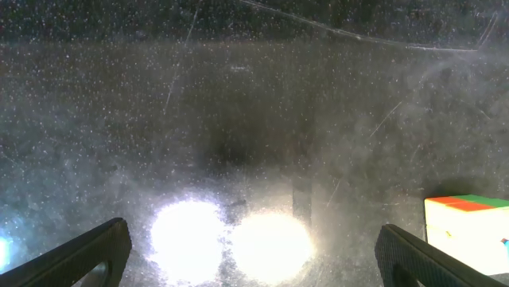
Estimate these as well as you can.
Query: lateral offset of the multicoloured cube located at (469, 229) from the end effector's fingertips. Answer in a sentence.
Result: With respect to the gripper tips, the lateral displacement of the multicoloured cube located at (469, 229) is 16.8 centimetres right.
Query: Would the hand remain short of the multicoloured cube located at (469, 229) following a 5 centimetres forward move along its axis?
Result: Yes
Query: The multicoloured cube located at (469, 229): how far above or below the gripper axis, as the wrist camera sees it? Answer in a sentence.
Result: The gripper's vertical error to the multicoloured cube located at (469, 229), expressed in its own frame, is 8.0 centimetres down.
